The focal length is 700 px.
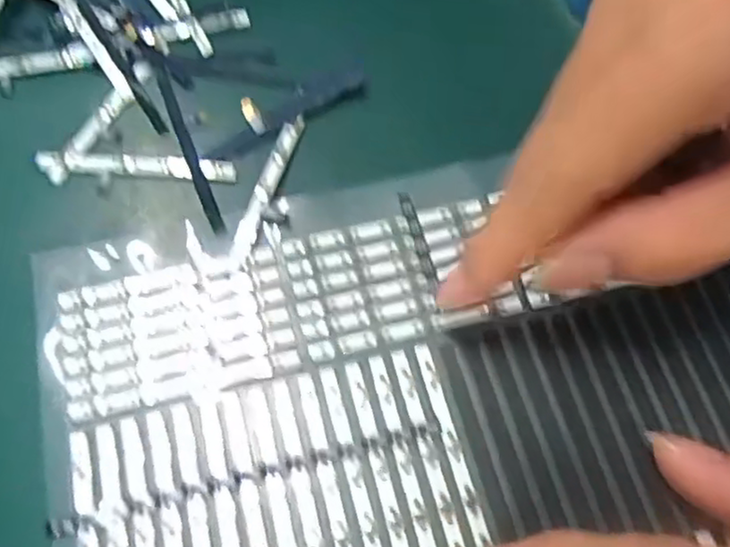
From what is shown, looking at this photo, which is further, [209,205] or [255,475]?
[209,205]

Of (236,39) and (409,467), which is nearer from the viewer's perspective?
(409,467)

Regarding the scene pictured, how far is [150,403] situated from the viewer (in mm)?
184

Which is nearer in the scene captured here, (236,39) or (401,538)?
(401,538)

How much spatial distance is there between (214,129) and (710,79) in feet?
0.468

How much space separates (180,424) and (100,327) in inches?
1.45

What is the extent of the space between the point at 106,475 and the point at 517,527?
0.334 feet

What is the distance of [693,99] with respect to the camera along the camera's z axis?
13.9 centimetres

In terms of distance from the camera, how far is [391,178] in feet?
0.707

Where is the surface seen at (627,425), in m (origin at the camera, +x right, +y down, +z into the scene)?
(0.070, 0.041, 0.187)

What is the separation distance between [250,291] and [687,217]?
0.113 m

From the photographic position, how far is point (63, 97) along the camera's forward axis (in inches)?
9.12

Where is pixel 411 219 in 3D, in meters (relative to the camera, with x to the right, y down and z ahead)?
(0.014, -0.016, 0.210)

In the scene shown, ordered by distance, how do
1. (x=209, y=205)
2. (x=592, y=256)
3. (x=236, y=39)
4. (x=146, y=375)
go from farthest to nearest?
(x=236, y=39)
(x=209, y=205)
(x=146, y=375)
(x=592, y=256)

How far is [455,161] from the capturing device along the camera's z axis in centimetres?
21.8

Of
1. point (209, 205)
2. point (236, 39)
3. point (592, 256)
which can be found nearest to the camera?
point (592, 256)

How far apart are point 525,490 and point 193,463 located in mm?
84

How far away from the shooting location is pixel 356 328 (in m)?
0.193

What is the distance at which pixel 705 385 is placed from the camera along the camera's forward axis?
191 millimetres

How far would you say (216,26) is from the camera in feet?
0.786

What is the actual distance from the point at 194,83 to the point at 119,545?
142mm

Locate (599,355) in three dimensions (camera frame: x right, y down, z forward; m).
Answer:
(0.065, 0.023, 0.195)

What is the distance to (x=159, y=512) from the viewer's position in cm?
17.2
